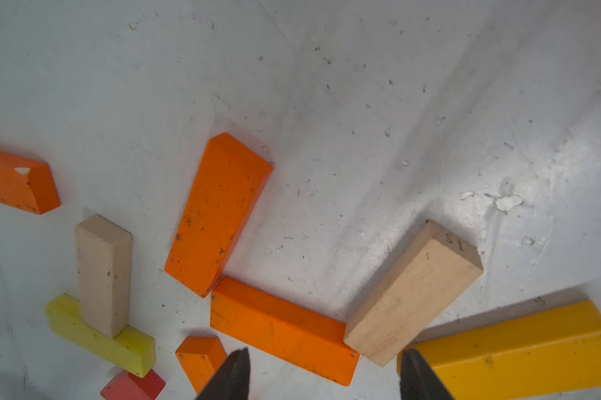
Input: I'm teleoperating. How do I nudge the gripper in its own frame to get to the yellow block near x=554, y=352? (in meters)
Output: 0.092 to the right, 0.020 down, 0.021 forward
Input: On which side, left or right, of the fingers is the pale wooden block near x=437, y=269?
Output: right
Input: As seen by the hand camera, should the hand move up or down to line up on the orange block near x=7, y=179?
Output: up
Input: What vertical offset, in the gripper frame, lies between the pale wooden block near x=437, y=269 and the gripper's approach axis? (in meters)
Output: 0.006 up
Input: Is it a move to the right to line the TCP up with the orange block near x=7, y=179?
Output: no
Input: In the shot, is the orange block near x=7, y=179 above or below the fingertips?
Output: above
